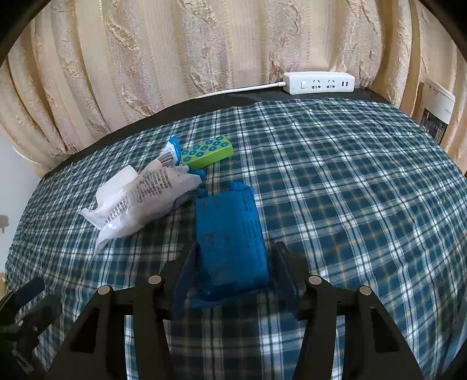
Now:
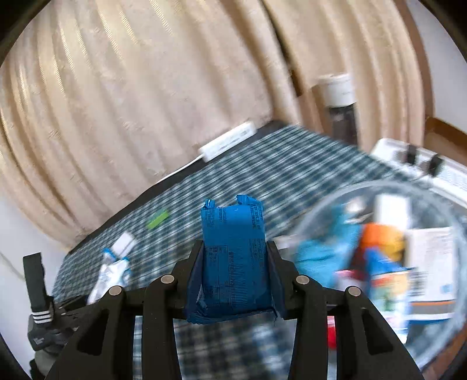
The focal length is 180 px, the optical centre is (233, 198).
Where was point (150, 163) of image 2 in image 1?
[200, 66]
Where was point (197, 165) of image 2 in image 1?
[273, 94]
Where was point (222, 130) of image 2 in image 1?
[317, 66]
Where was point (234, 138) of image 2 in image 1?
[330, 84]
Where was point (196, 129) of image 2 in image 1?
[287, 48]
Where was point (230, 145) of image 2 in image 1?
[323, 88]
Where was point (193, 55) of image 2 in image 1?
out of view
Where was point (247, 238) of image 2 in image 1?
moved
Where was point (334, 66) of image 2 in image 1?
[440, 78]
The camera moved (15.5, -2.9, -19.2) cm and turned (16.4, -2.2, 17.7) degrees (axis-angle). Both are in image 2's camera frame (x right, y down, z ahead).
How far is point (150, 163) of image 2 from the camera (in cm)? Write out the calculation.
Match in image 1: (200, 66)
Lens distortion: too large to triangulate
Estimated depth ~ 53.9 cm
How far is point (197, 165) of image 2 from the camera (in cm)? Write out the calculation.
Match in image 1: (273, 94)
Lens distortion: too large to triangulate
Estimated depth ~ 55.5 cm
